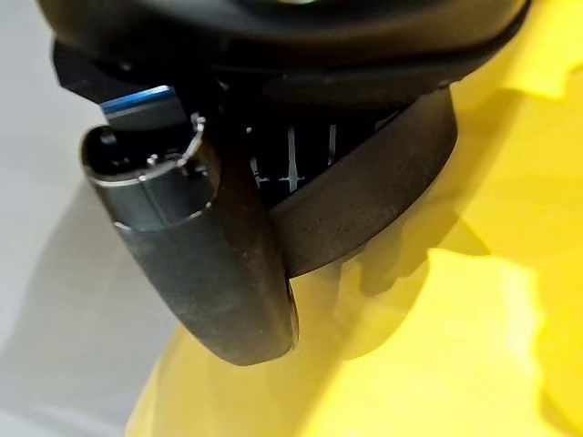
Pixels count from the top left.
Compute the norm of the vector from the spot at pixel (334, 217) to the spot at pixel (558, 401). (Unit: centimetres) 7.3
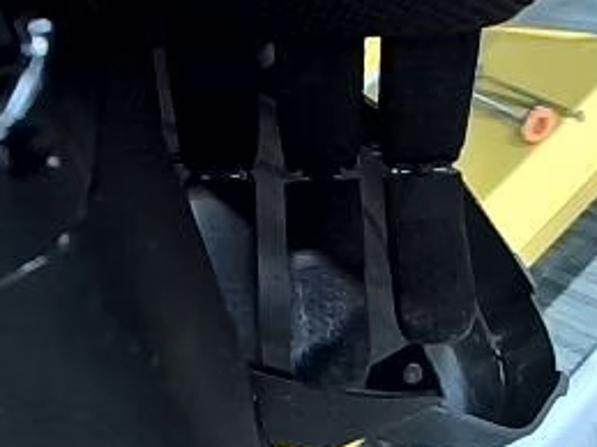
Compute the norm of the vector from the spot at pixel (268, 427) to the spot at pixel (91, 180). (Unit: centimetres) 5.6
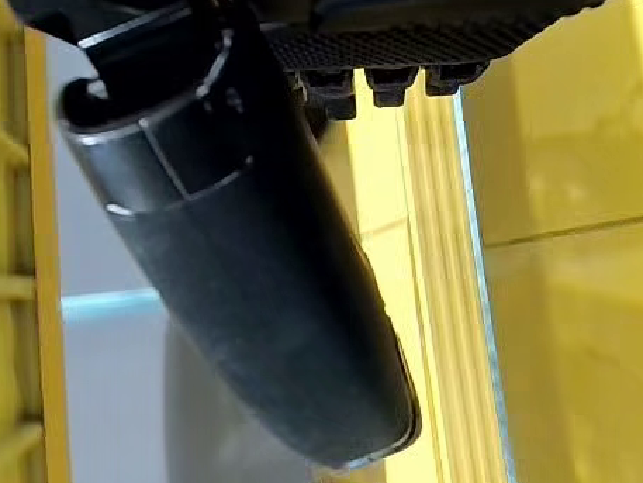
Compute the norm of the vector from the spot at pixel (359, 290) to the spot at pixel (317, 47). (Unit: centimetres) 4.3
